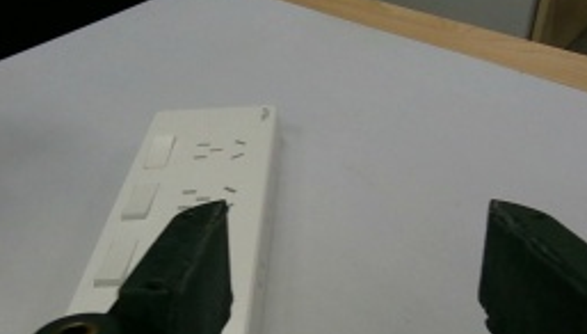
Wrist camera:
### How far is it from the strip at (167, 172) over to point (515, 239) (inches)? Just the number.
9.5

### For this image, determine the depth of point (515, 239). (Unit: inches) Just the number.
3.3

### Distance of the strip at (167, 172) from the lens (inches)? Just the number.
11.7

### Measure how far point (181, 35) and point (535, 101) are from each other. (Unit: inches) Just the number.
13.1

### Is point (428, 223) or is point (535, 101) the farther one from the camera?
point (535, 101)

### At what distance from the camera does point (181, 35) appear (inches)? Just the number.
19.9

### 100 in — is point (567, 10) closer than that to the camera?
yes

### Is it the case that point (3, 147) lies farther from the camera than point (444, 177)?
yes

